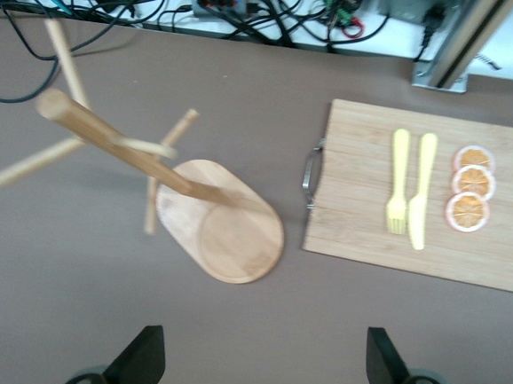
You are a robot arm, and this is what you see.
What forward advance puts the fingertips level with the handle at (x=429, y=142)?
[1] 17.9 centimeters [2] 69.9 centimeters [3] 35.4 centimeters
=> [3]
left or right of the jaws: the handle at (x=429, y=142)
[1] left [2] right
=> [2]
